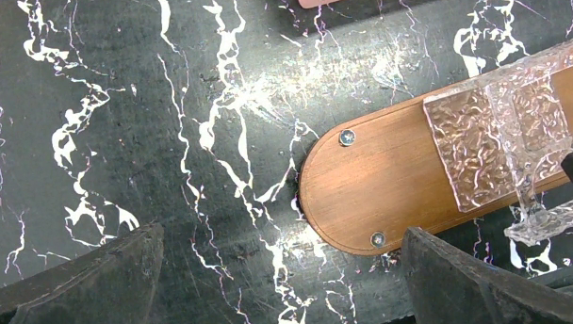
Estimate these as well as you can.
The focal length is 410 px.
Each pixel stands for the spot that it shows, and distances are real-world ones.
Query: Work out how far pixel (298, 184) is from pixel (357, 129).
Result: 6.3 cm
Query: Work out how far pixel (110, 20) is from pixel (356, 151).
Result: 20.5 cm
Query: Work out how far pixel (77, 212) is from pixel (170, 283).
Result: 8.8 cm
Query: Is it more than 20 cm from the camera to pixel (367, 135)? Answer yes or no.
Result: Yes
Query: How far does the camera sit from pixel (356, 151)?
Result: 29.5 cm
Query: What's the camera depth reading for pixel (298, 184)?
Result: 31.8 cm
